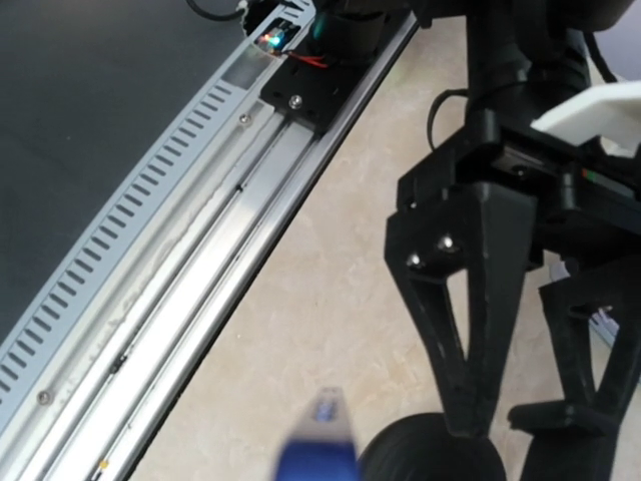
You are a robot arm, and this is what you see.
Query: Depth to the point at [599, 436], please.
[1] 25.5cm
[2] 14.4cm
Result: [2]
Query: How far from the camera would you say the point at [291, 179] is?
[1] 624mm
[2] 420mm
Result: [2]
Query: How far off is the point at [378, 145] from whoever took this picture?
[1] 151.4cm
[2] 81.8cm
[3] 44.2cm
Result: [3]
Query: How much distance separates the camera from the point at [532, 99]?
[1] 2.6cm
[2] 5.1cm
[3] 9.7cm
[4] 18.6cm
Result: [4]
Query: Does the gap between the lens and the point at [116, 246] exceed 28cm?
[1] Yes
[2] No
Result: [1]
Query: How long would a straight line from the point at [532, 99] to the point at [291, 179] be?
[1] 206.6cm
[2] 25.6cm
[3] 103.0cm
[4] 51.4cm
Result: [2]
